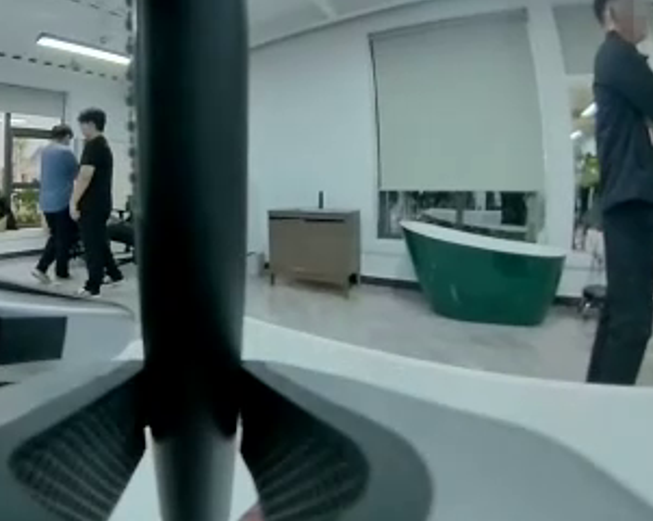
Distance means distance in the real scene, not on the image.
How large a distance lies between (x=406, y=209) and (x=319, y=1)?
204.0 cm

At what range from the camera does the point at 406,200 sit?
3.195 meters

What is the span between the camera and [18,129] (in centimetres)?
267.7

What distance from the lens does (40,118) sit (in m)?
2.913

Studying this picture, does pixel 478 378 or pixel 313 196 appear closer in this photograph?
pixel 478 378

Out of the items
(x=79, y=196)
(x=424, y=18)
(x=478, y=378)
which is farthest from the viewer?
(x=424, y=18)

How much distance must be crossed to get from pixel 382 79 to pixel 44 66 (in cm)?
435.2

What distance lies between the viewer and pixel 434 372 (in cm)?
72.4

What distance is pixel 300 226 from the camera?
287.4 centimetres

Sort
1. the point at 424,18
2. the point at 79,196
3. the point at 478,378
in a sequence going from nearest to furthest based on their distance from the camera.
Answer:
the point at 478,378
the point at 79,196
the point at 424,18

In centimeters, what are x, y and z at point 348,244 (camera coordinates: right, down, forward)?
(17.9, -13.0, 278.9)

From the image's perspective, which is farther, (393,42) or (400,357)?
(393,42)

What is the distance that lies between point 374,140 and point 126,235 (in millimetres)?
2676

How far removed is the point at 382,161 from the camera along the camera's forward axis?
3.155 meters

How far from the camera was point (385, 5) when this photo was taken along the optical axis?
2530 mm

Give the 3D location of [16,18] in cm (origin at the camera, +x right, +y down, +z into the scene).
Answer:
(-281.1, -231.3, 158.7)

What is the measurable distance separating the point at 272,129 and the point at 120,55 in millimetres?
1858

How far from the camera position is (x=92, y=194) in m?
2.110

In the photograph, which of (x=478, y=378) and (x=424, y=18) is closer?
(x=478, y=378)

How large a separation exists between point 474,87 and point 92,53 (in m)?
3.672

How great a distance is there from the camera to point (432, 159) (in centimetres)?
302.6

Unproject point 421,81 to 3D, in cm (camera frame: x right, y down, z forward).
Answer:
(97.5, -157.7, 287.0)

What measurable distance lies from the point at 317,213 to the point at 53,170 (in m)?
2.454
